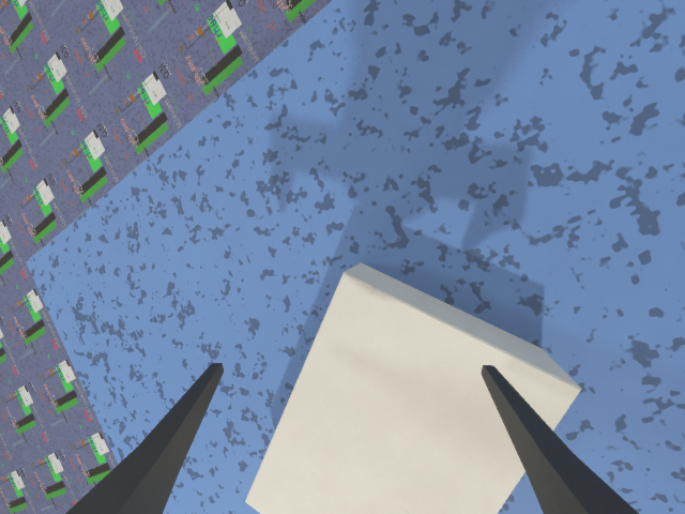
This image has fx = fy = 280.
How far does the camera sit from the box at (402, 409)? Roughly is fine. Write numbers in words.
fourteen centimetres

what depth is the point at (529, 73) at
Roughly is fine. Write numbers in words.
fifteen centimetres

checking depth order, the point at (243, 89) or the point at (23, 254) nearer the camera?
the point at (243, 89)

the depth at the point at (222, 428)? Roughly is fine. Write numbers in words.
twenty-three centimetres

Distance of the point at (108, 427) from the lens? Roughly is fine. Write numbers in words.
twenty-six centimetres

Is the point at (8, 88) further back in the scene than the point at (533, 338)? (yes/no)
yes

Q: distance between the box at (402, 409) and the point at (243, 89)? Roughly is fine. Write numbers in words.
twenty-two centimetres

